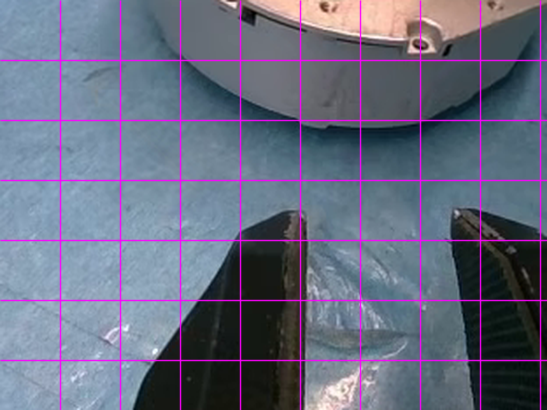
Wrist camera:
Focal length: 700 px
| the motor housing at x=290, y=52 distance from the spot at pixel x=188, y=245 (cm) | 4 |
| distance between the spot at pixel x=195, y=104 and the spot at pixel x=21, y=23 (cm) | 5 |
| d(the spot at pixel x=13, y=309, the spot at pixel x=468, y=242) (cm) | 8 |
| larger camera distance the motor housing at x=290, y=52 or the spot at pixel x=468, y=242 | motor housing at x=290, y=52 |
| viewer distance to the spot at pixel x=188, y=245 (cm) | 13 |
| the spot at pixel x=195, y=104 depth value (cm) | 15 |
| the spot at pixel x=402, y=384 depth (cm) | 12 |
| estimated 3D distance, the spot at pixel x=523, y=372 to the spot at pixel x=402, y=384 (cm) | 5 |
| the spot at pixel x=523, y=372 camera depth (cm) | 7 |
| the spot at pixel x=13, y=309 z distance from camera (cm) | 13 |
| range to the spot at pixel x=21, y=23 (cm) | 16 |
